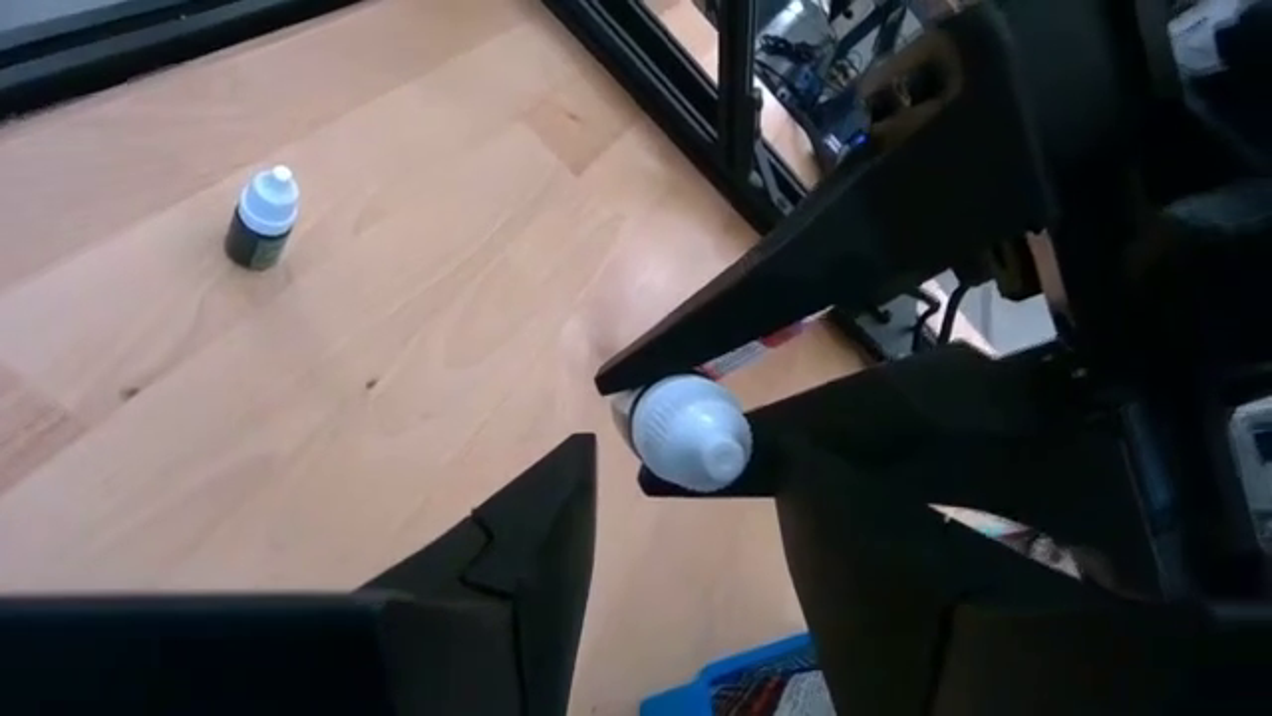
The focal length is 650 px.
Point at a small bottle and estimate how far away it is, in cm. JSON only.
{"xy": [267, 207], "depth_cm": 21.8}
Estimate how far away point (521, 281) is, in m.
0.308
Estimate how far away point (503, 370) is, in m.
0.282
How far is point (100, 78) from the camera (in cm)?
23.2
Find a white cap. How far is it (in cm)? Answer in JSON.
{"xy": [690, 430], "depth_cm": 10.6}
